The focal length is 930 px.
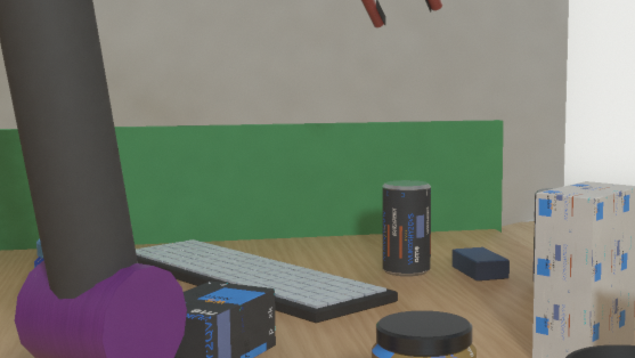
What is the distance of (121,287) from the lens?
599 mm

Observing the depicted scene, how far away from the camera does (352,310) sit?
1062mm

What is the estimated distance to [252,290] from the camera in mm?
938

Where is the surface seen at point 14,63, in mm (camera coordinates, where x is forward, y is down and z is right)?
(573, -70, -183)

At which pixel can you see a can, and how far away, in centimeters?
[406,227], 122.5 centimeters

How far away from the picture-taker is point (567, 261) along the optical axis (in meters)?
0.851

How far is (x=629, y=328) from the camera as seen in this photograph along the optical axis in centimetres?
91.0

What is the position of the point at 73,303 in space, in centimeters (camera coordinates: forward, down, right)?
(60.7, 8.0, -15.7)

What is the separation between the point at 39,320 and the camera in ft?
2.040

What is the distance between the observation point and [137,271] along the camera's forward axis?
610 mm

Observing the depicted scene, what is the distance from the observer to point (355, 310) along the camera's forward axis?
1.064 metres
